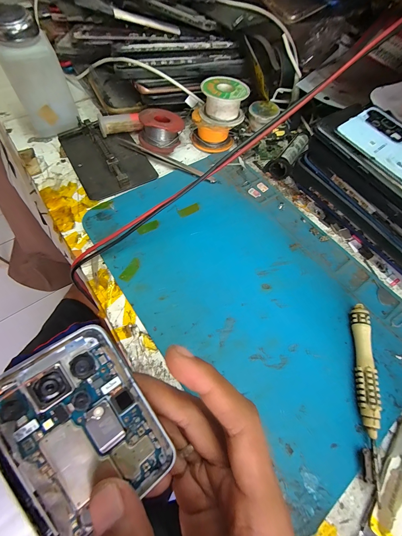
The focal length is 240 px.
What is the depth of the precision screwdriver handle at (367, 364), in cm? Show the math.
Endpoints: (357, 303), (373, 440)
Physical span ≈ 10.5 cm
Span in the image = √((373 − 357)² + (440 − 303)²) = 138 px
Distance = focal length × physical span / span in the image = 240 × 10.5 / 138 = 18.3 cm
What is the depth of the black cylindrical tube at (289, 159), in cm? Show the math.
Endpoints: (270, 175), (308, 138)
Physical span ≈ 6.4 cm
Span in the image = √((308 − 270)² + (175 − 138)²) = 53 px
Distance = focal length × physical span / span in the image = 240 × 6.4 / 53 = 29.0 cm
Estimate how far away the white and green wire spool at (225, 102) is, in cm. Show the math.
Endpoints: (201, 91), (250, 91)
Physical span ≈ 5.7 cm
Span in the image = 250 − 201 = 49 px
Distance = focal length × physical span / span in the image = 240 × 5.7 / 49 = 27.9 cm
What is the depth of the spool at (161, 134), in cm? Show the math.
Endpoints: (161, 108), (161, 154)
Physical span ≈ 5.5 cm
Span in the image = 154 − 108 = 46 px
Distance = focal length × physical span / span in the image = 240 × 5.5 / 46 = 28.7 cm
